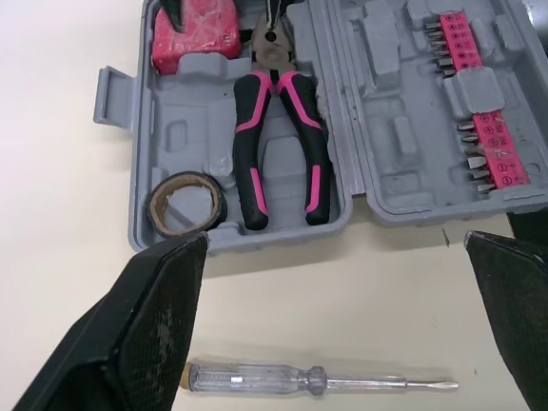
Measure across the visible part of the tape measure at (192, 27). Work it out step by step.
Actual size ≈ 5.8 cm
Opposite edges: (153, 38), (236, 17)
Size in the image = sqrt((236 - 153)^2 + (38 - 17)^2) = 86 px
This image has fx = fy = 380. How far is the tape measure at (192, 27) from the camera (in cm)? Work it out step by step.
Distance from the camera = focal length * actual size / size in the image = 380 * 5.8 / 86 = 25.6 cm
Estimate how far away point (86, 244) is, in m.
0.22
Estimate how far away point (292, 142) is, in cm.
22.7
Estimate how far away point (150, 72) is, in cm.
24.8
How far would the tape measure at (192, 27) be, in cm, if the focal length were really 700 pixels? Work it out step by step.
Distance from the camera = focal length * actual size / size in the image = 700 * 5.8 / 86 = 47.2 cm
